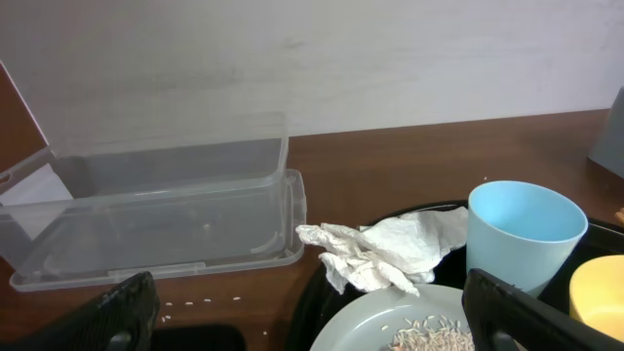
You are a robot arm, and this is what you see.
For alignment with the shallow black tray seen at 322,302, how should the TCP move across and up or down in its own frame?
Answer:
9mm to the right, then 150mm down.
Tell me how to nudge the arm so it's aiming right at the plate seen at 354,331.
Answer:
34mm to the right, then 146mm down.
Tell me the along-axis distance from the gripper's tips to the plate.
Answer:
Roughly 98mm.
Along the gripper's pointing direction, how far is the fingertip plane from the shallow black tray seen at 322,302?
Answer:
Roughly 130mm.
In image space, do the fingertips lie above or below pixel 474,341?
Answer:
Above.
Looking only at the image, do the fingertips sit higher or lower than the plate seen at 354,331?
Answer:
Higher.
